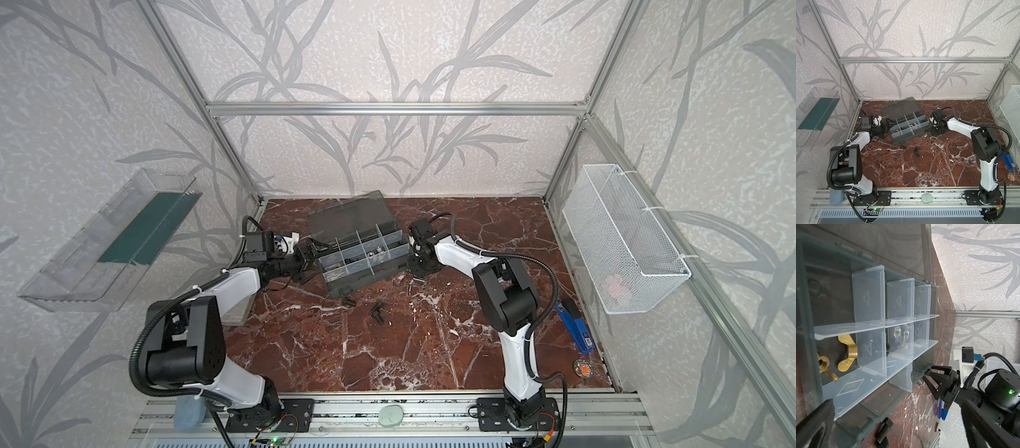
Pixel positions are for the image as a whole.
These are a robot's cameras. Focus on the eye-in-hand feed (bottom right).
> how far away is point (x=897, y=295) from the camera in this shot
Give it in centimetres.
Looks like 21.5 centimetres.
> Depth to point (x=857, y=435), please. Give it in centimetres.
Approximately 14.9 centimetres.
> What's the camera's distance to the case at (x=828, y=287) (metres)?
About 0.139 metres.
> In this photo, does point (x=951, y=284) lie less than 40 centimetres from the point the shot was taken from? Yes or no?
no
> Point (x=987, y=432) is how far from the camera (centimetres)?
Looks like 7.0 centimetres.
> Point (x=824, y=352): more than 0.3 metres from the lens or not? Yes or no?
no
